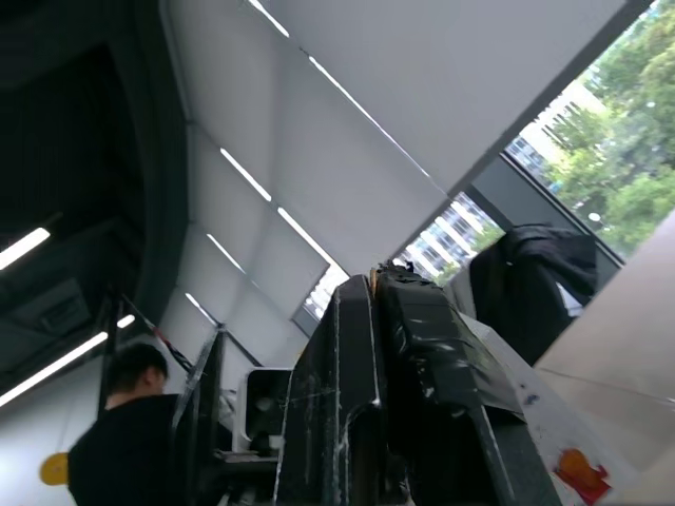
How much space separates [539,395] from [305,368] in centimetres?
28.9

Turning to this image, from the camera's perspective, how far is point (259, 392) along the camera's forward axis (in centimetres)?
20.4

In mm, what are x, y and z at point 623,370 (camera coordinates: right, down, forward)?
(288, 112, 403)

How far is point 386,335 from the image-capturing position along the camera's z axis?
0.230 ft

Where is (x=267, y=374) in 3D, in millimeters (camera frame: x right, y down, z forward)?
(-30, 60, 210)

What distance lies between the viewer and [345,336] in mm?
67

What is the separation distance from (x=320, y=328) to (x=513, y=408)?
0.111 ft

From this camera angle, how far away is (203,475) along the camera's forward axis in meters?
0.158

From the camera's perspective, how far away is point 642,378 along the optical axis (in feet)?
1.227

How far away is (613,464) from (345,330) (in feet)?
1.083

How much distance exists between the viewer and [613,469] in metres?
0.295

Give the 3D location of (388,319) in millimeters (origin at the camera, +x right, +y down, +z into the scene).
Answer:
(11, 11, 72)

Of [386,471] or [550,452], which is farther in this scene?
[550,452]

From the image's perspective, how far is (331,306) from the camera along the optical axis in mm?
81

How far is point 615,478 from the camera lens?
0.966 feet

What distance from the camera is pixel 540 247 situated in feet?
2.637

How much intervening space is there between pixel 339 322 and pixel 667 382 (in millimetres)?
406

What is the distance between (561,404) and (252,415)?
0.228m
